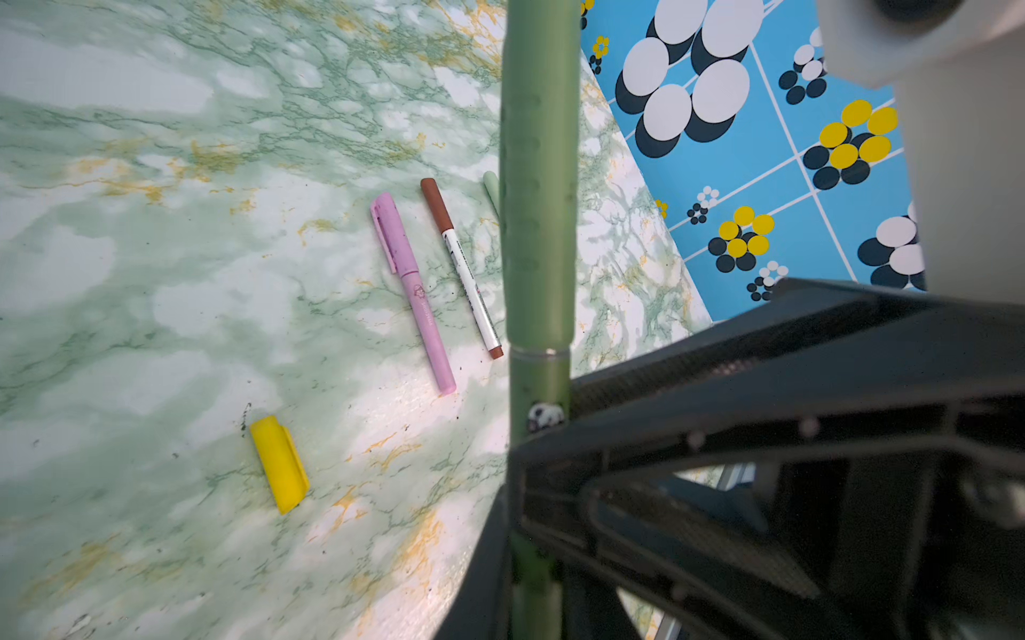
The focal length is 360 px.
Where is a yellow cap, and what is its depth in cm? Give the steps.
Position in the image: (275, 447)
Opposite edges: (263, 418), (297, 504)
Span in pixels = √((297 − 263)² + (504 − 418)²) = 92 px
Physical span ≈ 4.1 cm
Depth = focal length × physical span / span in pixels = 360 × 4.1 / 92 = 16.0 cm
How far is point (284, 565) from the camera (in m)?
0.164
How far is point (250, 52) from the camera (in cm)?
23.2
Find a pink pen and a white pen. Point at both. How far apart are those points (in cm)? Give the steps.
Pink pen: at (386, 214), depth ≈ 24.6 cm
White pen: at (428, 185), depth ≈ 27.7 cm
Gap across the image ≈ 3.4 cm
Depth gap = 27.7 − 24.6 = 3.1 cm
Distance = √(gap across the image² + depth gap²) = √(3.4² + 3.1²) = 4.6 cm
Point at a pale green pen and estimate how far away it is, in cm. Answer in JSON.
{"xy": [542, 23], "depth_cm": 5.4}
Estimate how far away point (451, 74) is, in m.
0.352
